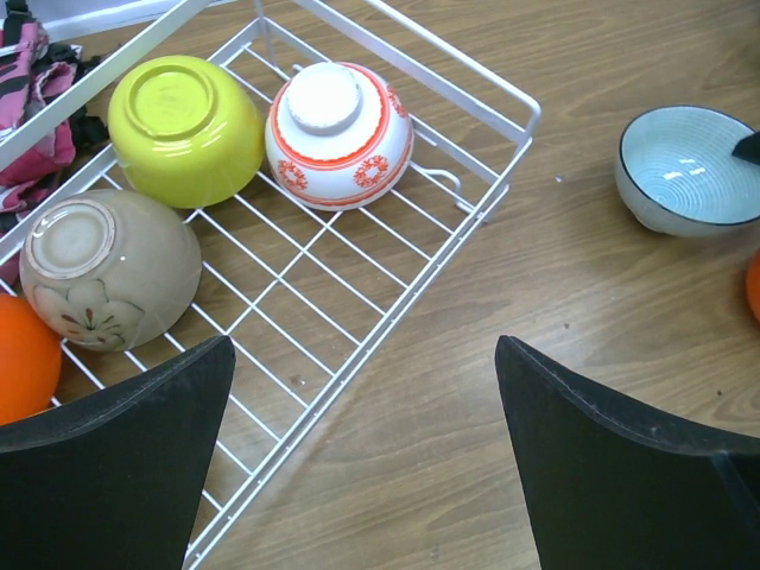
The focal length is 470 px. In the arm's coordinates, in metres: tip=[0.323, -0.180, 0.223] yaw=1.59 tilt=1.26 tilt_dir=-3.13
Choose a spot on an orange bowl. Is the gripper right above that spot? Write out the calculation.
Orange bowl: pixel (24, 358)
Spot straight below the gripper: (372, 420)
Offset right in the image ~ -0.214 m
Offset up in the image ~ 0.030 m
Image right, in the arm's axes = (cos(yaw), sin(yaw)) = (cos(1.59), sin(1.59)) = (-0.019, 1.000)
Image up, in the arm's axes = (-sin(yaw), cos(yaw)) = (-1.000, -0.019)
Move = offset right * image right + offset up * image up = -0.214 * (-0.019, 1.000) + 0.030 * (-1.000, -0.019) = (-0.026, -0.215) m
Target = tip + move = (0.323, -0.180) + (-0.026, -0.215) = (0.297, -0.395) m
Length of the move = sqrt((-0.026)**2 + (-0.215)**2) = 0.217 m
Lined up (within 0.02 m)? 0.217 >= 0.02, so no
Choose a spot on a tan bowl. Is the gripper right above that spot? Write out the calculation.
Tan bowl: pixel (111, 267)
Spot straight below the gripper: (372, 420)
Offset right in the image ~ -0.153 m
Offset up in the image ~ 0.076 m
Image right, in the arm's axes = (cos(yaw), sin(yaw)) = (cos(1.59), sin(1.59)) = (-0.019, 1.000)
Image up, in the arm's axes = (-sin(yaw), cos(yaw)) = (-1.000, -0.019)
Move = offset right * image right + offset up * image up = -0.153 * (-0.019, 1.000) + 0.076 * (-1.000, -0.019) = (-0.073, -0.154) m
Target = tip + move = (0.323, -0.180) + (-0.073, -0.154) = (0.250, -0.334) m
Length of the move = sqrt((-0.073)**2 + (-0.154)**2) = 0.170 m
Lined up (within 0.02 m)? 0.170 >= 0.02, so no
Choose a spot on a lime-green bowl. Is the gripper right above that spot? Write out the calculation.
Lime-green bowl: pixel (185, 130)
Spot straight below the gripper: (372, 420)
Offset right in the image ~ -0.121 m
Offset up in the image ~ 0.172 m
Image right, in the arm's axes = (cos(yaw), sin(yaw)) = (cos(1.59), sin(1.59)) = (-0.019, 1.000)
Image up, in the arm's axes = (-sin(yaw), cos(yaw)) = (-1.000, -0.019)
Move = offset right * image right + offset up * image up = -0.121 * (-0.019, 1.000) + 0.172 * (-1.000, -0.019) = (-0.170, -0.124) m
Target = tip + move = (0.323, -0.180) + (-0.170, -0.124) = (0.153, -0.304) m
Length of the move = sqrt((-0.170)**2 + (-0.124)**2) = 0.210 m
Lined up (within 0.02 m)? 0.210 >= 0.02, so no
